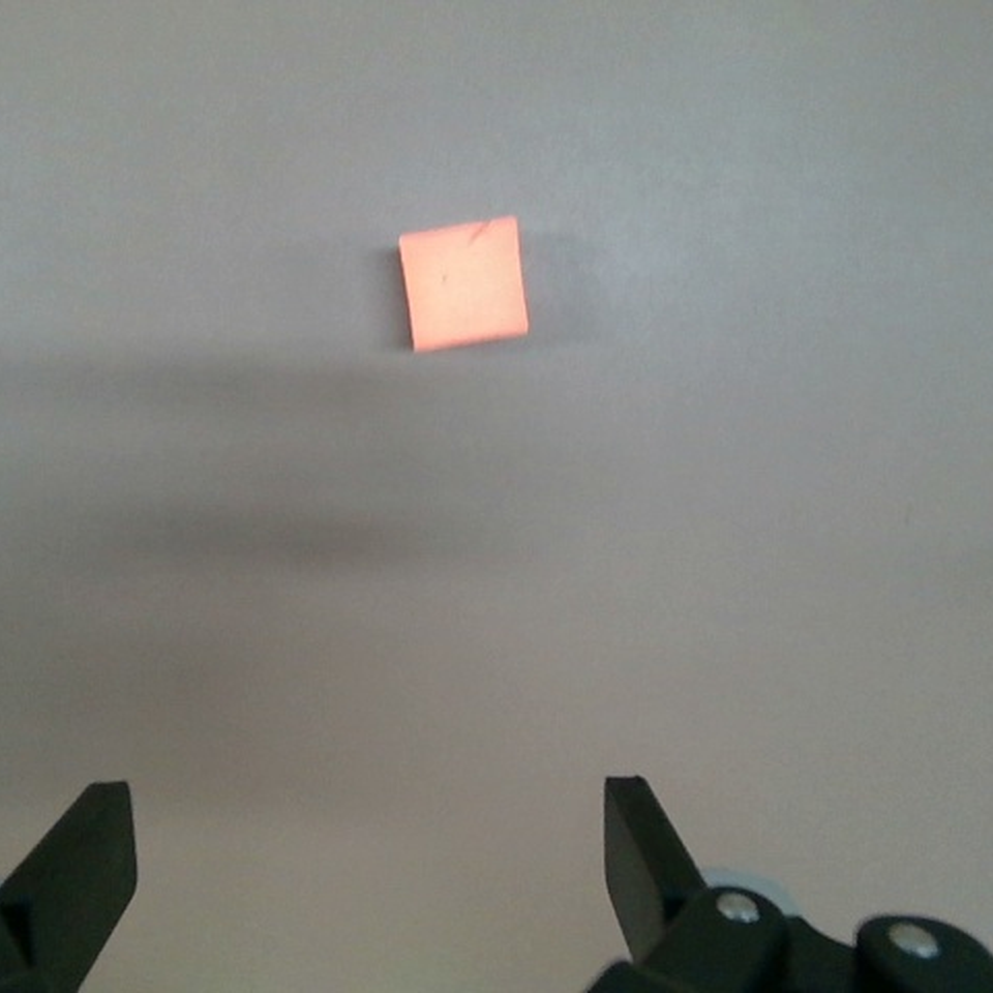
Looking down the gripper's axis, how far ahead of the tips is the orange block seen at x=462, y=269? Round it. 28 cm
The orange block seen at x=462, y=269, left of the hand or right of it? right
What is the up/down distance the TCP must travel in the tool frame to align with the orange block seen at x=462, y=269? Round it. up: 15 cm
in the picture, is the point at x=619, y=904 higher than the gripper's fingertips no
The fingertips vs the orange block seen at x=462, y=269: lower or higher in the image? lower
